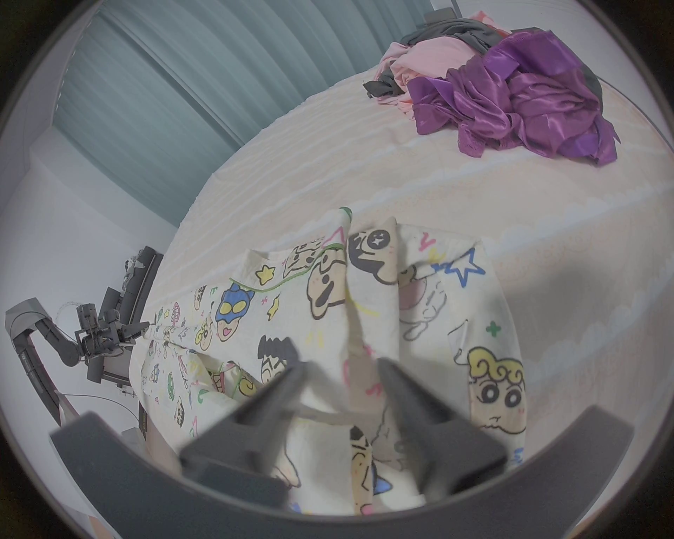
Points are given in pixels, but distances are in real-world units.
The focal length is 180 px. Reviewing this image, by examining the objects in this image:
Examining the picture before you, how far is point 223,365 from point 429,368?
176 millimetres

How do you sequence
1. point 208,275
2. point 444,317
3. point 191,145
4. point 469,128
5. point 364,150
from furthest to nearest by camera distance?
point 191,145, point 208,275, point 364,150, point 469,128, point 444,317

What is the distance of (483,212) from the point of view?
0.10 metres

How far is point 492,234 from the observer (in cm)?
9.6

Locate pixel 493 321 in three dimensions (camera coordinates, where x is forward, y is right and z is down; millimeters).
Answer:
(74, 82, 27)

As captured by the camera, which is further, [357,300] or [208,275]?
[208,275]

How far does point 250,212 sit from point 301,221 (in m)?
0.15

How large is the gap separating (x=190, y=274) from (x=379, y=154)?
438 millimetres

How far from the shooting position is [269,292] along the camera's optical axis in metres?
0.15

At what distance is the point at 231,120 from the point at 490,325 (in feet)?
5.69

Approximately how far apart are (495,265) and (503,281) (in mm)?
12

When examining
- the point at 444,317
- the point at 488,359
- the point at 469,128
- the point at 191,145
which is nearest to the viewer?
the point at 488,359

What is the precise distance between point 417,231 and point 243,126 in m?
1.64

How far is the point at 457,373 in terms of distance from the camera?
74 mm

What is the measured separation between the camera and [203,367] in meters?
0.14

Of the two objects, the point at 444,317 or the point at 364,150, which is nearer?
the point at 444,317

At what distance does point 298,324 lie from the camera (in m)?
0.13

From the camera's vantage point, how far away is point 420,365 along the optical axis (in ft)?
0.29

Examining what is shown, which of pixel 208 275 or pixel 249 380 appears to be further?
pixel 208 275

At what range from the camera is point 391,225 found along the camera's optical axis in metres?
0.11

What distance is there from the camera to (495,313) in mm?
75

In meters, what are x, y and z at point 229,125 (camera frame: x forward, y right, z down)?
(1.041, -0.831, -1.114)

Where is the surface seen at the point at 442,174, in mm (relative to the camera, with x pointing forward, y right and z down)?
(136, 94, -85)
